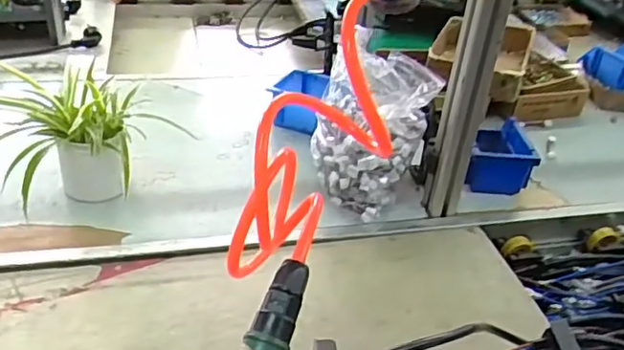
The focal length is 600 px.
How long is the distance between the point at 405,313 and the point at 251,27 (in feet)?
3.568

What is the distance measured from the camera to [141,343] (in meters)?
0.641

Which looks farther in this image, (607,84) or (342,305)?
(607,84)

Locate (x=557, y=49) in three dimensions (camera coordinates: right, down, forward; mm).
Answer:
(671, -344, 1641)

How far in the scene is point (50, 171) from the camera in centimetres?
86.2

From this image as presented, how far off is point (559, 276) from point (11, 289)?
715mm

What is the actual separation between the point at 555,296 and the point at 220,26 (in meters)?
1.159

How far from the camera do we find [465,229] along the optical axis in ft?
2.774

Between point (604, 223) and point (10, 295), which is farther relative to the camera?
point (604, 223)

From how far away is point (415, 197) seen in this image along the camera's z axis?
0.900 metres

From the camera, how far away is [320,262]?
784mm

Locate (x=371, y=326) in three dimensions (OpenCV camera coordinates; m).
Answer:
(0.069, 0.174, 0.689)

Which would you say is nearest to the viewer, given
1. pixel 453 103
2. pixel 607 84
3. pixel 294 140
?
pixel 453 103

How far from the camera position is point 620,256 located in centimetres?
88.4

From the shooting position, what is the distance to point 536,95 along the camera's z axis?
1.141 m

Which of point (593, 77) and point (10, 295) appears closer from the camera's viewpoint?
point (10, 295)

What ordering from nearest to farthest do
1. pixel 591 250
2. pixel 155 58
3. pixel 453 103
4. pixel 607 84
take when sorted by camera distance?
pixel 453 103 → pixel 591 250 → pixel 607 84 → pixel 155 58

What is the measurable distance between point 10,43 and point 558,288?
1.128 m

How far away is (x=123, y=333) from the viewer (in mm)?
652

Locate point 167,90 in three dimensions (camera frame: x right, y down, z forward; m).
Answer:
(-0.272, -0.160, 1.131)

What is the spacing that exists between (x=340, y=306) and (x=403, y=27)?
92.9 centimetres

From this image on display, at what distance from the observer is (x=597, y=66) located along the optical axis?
1.228 metres

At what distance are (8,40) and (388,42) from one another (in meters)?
0.858
